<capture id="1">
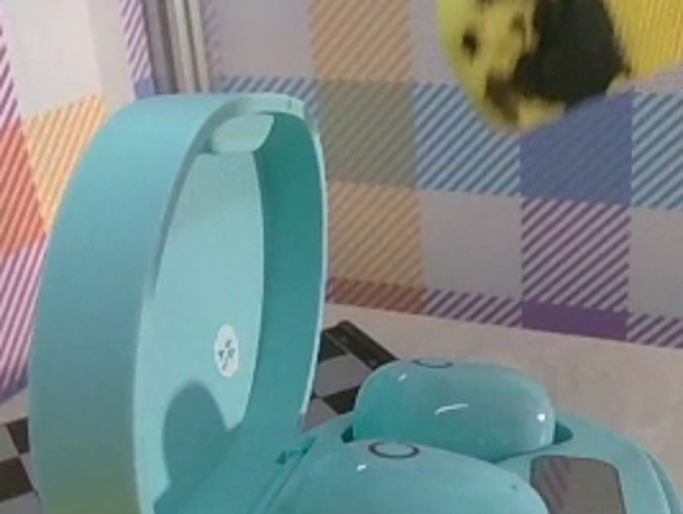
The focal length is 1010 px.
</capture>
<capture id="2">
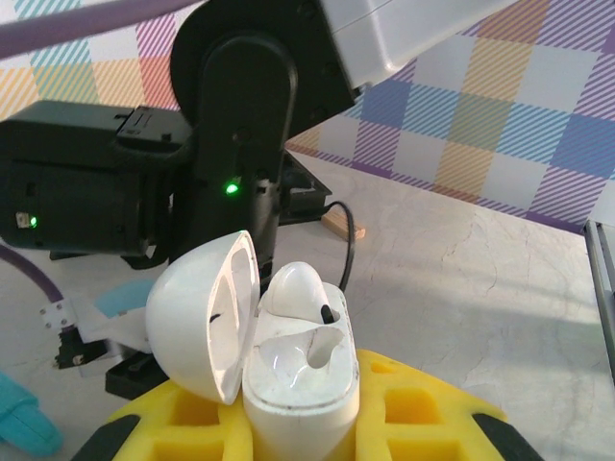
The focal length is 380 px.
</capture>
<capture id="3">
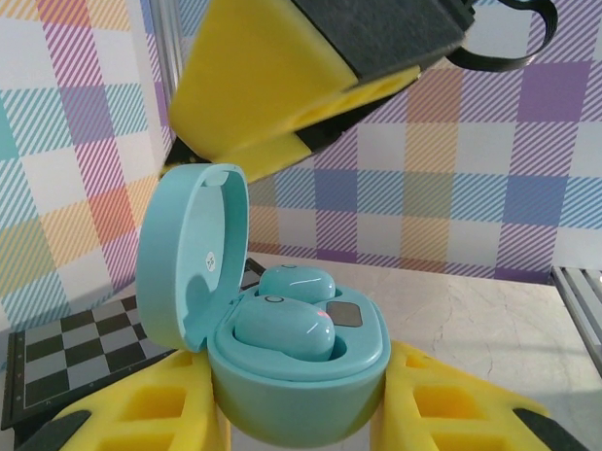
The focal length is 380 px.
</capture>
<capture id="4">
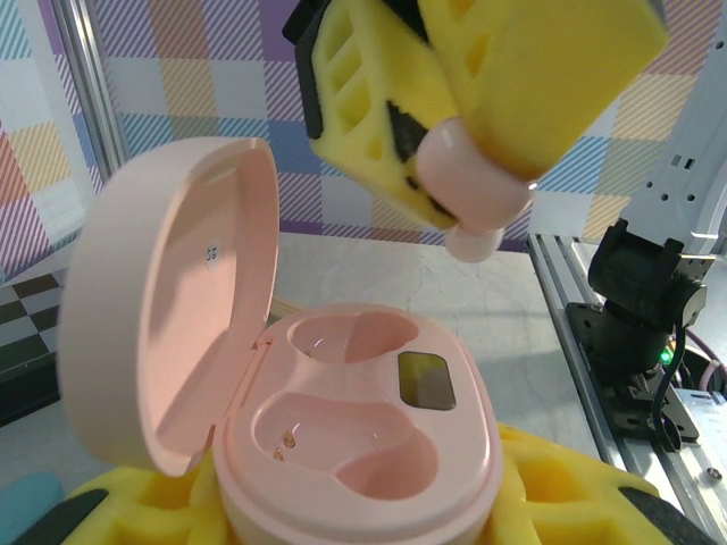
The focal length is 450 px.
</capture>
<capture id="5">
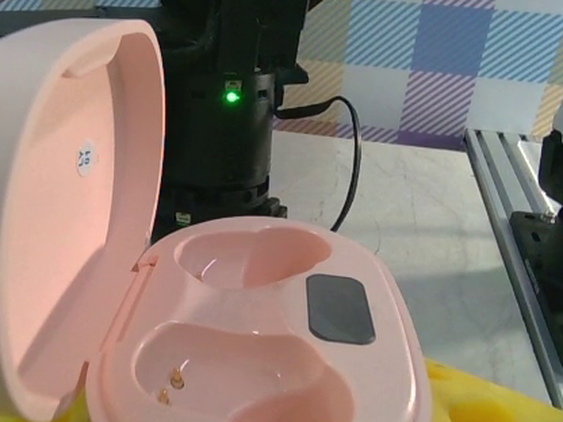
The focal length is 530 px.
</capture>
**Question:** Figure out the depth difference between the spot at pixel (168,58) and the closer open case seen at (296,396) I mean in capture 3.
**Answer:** The spot at pixel (168,58) is farther from the camera than the open case seen at (296,396) by 695 mm.

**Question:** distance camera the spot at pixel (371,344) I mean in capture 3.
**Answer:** Along the camera's viewing axis, the spot at pixel (371,344) is 74 mm out.

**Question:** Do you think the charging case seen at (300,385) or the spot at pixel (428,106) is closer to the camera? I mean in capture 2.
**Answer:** Comparing the charging case seen at (300,385) with the spot at pixel (428,106), the nearer to the camera is the charging case seen at (300,385).

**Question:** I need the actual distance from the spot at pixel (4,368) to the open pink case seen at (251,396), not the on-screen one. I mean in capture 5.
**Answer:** The distance of the spot at pixel (4,368) from the open pink case seen at (251,396) is about 33 mm.

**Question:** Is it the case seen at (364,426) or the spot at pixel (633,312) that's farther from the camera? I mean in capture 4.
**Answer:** Comparing the case seen at (364,426) with the spot at pixel (633,312), the object at greater depth is the spot at pixel (633,312).

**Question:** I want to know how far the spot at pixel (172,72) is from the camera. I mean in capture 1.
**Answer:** The spot at pixel (172,72) appears at a camera distance of 864 mm.

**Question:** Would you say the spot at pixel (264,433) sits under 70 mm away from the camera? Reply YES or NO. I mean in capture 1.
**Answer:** NO

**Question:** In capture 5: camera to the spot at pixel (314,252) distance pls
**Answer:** The photo places the spot at pixel (314,252) at a depth of 106 mm.

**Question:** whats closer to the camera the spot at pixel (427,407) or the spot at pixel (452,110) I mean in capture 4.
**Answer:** Looking at the spot at pixel (427,407) and the spot at pixel (452,110), what sits nearer the lens is the spot at pixel (427,407).

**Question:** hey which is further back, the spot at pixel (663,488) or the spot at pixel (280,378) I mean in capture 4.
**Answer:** Of the spot at pixel (663,488) and the spot at pixel (280,378), the camera is farther from the spot at pixel (663,488).

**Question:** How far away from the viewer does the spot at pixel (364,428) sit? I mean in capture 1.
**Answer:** The camera is separated from the spot at pixel (364,428) by 98 mm.

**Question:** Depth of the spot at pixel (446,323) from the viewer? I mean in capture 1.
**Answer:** In camera coordinates, the spot at pixel (446,323) has a depth of 755 mm.

